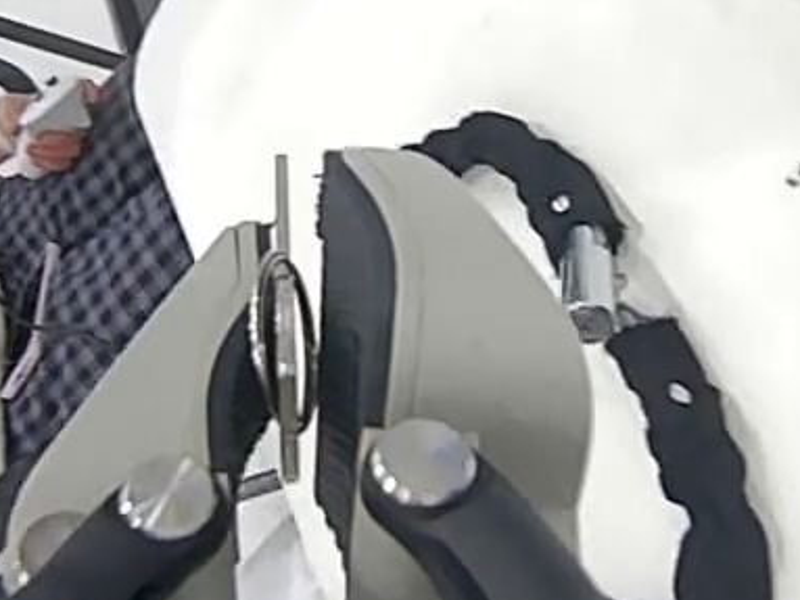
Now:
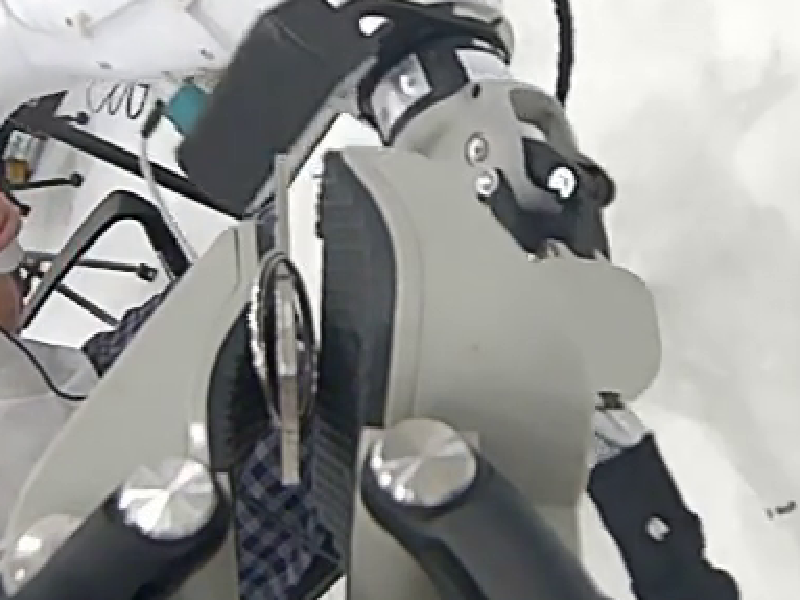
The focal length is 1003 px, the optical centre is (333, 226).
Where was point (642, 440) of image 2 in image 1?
hidden
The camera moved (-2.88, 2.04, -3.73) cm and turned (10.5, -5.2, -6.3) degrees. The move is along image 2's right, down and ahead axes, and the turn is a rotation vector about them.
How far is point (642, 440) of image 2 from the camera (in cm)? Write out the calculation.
In image 1: hidden, so can't triangulate
Depth ≈ 31.5 cm
